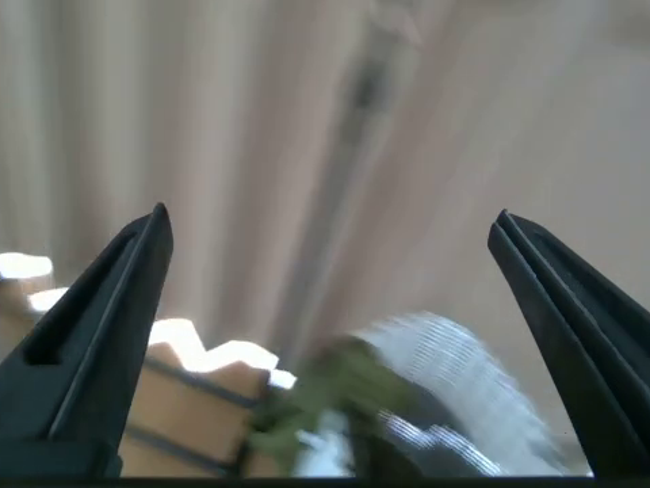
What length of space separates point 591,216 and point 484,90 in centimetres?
30.2

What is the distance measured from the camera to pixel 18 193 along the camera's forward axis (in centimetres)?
86.5

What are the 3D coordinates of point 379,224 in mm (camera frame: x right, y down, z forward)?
(99, -36, 807)

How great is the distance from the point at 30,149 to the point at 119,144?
19.2cm

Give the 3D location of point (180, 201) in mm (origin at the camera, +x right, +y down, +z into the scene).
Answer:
(-281, -83, 835)

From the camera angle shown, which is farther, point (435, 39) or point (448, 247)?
point (448, 247)

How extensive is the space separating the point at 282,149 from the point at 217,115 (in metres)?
0.124

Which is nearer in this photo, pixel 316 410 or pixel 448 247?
pixel 316 410

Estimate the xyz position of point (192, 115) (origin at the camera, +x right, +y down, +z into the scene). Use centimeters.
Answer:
(-22.3, -21.6, 72.3)

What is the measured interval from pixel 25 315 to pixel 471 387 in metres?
0.940

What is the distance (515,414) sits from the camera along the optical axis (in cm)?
64.8

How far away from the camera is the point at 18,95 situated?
0.738m

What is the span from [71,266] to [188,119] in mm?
539

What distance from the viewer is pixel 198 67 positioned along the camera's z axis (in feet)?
2.199

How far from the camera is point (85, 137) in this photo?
76.7cm

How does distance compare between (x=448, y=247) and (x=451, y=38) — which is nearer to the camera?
(x=451, y=38)

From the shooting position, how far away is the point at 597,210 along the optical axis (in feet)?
2.439

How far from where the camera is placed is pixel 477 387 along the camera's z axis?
0.718 meters

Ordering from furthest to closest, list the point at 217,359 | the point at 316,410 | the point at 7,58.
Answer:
the point at 217,359
the point at 7,58
the point at 316,410

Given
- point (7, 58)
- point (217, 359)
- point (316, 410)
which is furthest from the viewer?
point (217, 359)

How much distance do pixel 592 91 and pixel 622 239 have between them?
28.8cm

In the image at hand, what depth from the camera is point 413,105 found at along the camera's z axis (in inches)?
26.19

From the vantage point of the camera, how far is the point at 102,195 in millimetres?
856
